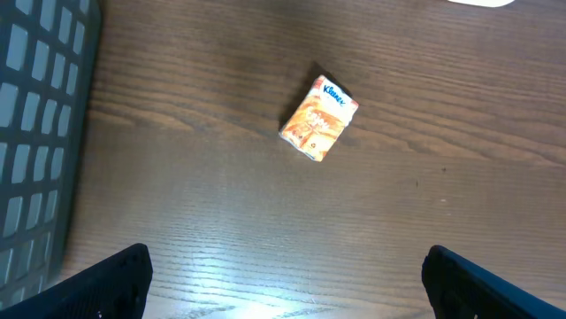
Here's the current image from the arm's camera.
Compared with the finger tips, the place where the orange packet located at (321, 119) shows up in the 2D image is higher.
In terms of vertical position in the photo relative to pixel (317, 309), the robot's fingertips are further up.
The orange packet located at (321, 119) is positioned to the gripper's right.
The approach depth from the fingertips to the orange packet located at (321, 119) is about 0.208m.
